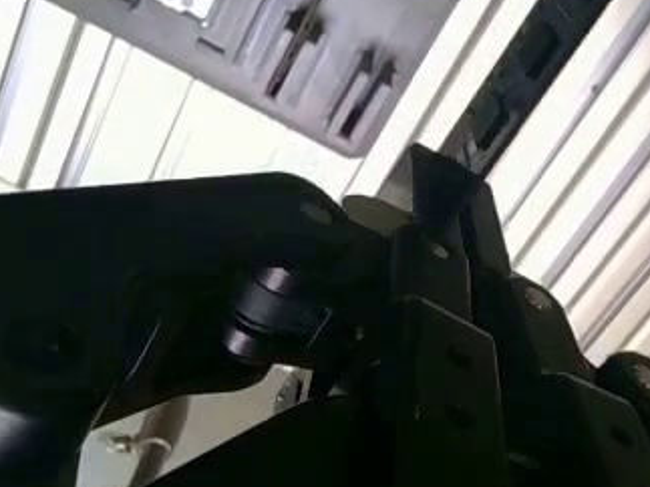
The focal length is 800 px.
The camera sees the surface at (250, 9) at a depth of 33.5 centimetres.
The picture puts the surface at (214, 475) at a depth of 7.4 centimetres.
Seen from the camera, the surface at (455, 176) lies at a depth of 14.8 centimetres.
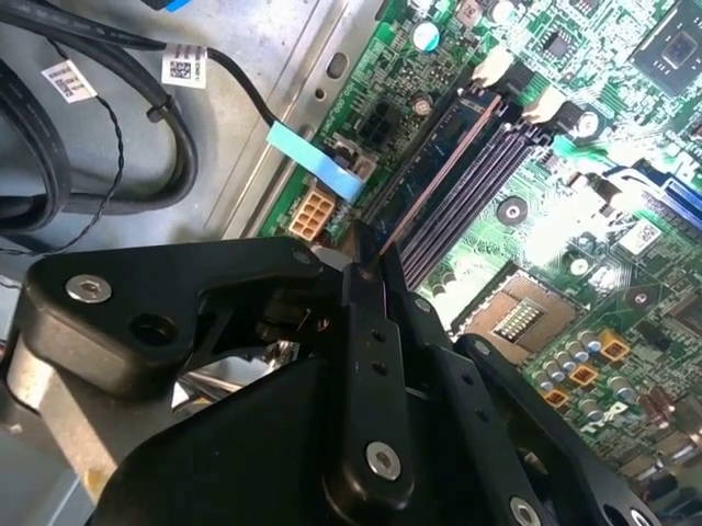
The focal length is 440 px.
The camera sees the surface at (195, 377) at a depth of 22.2 centimetres.
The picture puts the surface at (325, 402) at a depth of 7.9 centimetres.
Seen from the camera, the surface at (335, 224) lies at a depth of 16.8 centimetres.
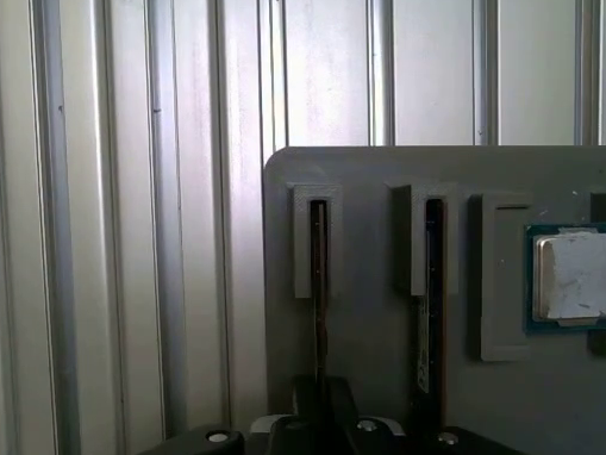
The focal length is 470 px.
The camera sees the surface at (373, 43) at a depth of 17.3 centimetres.
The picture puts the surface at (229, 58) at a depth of 16.9 centimetres.
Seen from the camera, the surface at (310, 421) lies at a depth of 11.8 centimetres.
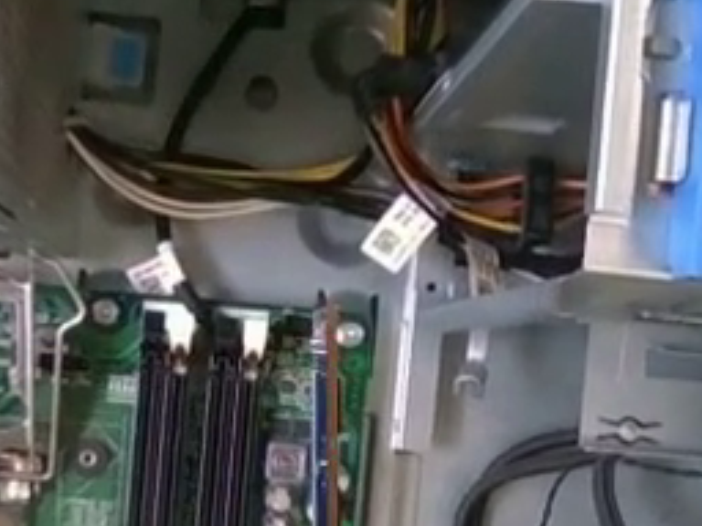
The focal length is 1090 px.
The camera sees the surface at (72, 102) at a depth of 31.1 centimetres.
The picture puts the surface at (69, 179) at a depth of 30.9 centimetres.
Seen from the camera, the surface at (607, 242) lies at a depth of 18.5 centimetres.
